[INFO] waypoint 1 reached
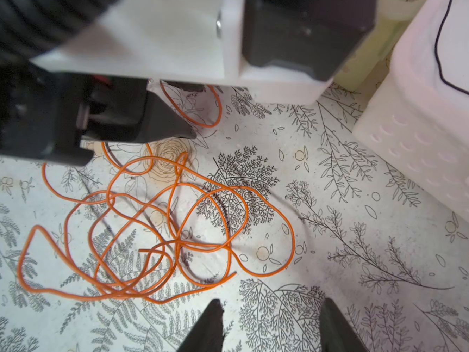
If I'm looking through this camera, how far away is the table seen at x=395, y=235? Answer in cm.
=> 15.2 cm
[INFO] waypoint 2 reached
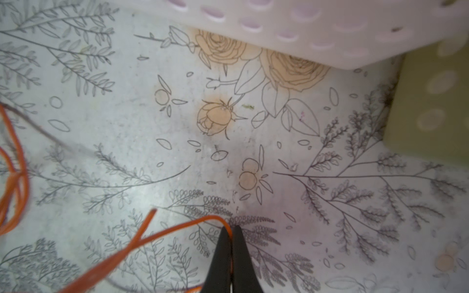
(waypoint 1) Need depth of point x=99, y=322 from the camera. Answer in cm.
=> 17.9 cm
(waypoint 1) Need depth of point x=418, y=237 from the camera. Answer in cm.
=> 14.9 cm
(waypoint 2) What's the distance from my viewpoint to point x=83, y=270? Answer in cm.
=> 9.7 cm
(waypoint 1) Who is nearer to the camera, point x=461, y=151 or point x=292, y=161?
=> Point x=461, y=151
